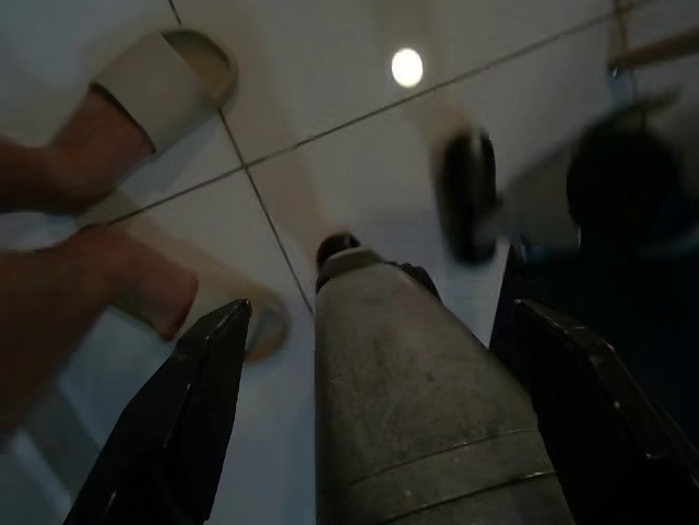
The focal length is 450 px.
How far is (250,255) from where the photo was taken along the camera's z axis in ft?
1.965

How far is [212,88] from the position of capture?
523 mm

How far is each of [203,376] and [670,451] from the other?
7.6 centimetres

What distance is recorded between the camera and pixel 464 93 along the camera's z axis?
0.611 metres

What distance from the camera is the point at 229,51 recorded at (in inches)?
20.52

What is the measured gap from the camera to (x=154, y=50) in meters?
0.487

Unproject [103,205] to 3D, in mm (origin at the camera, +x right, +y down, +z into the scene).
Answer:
(-320, -69, 560)

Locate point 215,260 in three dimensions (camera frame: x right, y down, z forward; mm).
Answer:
(-186, 2, 592)

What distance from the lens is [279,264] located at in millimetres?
607

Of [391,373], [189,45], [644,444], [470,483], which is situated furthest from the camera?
[189,45]

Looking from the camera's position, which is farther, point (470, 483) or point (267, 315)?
point (267, 315)

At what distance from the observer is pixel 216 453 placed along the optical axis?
0.088m

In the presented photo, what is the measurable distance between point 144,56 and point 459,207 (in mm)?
428

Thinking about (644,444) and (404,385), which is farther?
(404,385)

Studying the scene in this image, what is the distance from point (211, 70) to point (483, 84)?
0.360 metres

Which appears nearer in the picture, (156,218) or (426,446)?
(426,446)

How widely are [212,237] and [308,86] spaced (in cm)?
23.3

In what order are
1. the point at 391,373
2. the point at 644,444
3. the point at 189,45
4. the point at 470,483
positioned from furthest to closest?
the point at 189,45 > the point at 391,373 > the point at 470,483 > the point at 644,444

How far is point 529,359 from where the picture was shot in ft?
0.336

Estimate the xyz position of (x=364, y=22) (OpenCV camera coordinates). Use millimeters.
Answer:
(12, -309, 577)

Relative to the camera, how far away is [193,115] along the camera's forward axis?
1.683 feet

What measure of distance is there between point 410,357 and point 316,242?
475 millimetres

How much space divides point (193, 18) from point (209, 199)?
21.8cm
